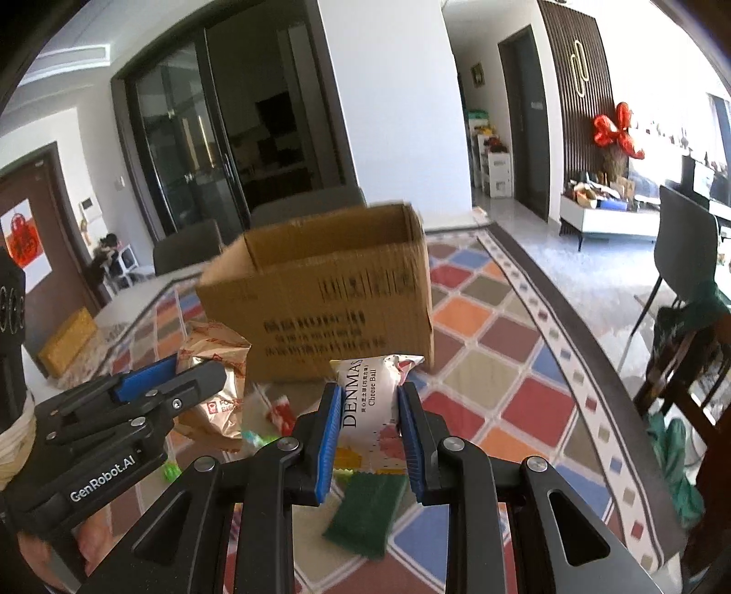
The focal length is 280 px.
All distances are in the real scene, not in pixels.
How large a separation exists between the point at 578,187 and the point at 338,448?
97.95 inches

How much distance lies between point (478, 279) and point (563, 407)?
0.26 meters

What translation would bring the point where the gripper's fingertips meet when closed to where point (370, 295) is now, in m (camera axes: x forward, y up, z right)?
(0.115, 0.053, 0.000)

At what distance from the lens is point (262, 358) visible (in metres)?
0.30

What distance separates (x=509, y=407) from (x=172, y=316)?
2.226 ft

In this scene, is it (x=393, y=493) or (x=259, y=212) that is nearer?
(x=393, y=493)

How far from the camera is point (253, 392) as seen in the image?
32.6 centimetres

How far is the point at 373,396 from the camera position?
11.3 centimetres

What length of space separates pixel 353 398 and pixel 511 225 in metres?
2.84

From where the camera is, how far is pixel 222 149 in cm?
132.2

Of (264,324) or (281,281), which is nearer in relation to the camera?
(281,281)

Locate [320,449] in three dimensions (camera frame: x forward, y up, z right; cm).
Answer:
(7.6, -4.0, -1.4)

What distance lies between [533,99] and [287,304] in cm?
335.3

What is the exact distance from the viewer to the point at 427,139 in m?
1.21

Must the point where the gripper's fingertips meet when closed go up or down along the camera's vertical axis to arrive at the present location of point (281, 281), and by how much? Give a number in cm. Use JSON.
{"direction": "up", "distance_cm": 6.6}

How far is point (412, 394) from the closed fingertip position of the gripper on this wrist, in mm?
28

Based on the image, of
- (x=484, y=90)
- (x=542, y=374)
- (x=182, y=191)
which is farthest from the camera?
(x=484, y=90)

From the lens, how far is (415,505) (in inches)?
7.56

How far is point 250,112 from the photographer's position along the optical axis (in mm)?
2660

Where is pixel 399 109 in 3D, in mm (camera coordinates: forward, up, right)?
(1117, 1009, 145)

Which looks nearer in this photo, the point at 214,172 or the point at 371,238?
the point at 371,238

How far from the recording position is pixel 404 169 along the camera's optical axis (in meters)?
1.31

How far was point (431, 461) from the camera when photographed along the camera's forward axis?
0.07m

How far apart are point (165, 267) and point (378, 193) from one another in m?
1.09

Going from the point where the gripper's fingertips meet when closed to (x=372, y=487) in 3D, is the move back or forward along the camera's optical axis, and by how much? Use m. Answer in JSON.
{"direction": "forward", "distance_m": 0.069}

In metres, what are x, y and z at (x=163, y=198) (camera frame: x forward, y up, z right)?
(1.489, 0.834, -1.470)

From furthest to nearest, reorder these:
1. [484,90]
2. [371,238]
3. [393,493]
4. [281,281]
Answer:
[484,90], [371,238], [281,281], [393,493]
